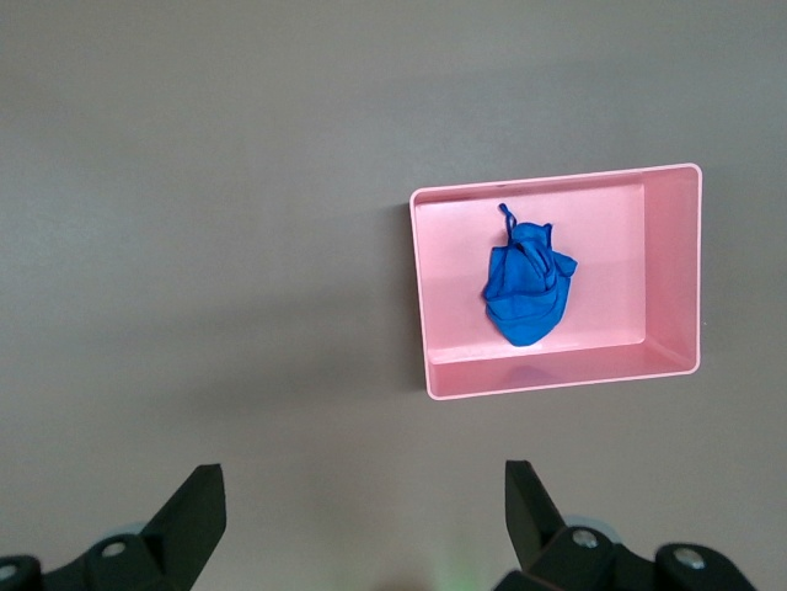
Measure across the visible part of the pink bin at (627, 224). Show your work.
True span ≈ 33.0 cm
Opposite edges: (419, 295), (698, 269)
Span in pixels = √((698 - 419)² + (295 - 269)²) = 280 px
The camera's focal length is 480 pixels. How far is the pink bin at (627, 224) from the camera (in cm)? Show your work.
Depth = focal length · true span / span in pixels = 480 · 33.0 / 280 = 56.6 cm
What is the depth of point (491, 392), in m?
0.566
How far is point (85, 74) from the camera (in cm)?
57.7
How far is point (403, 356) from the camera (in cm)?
64.6
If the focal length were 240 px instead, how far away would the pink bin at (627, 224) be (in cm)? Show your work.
Depth = focal length · true span / span in pixels = 240 · 33.0 / 280 = 28.3 cm
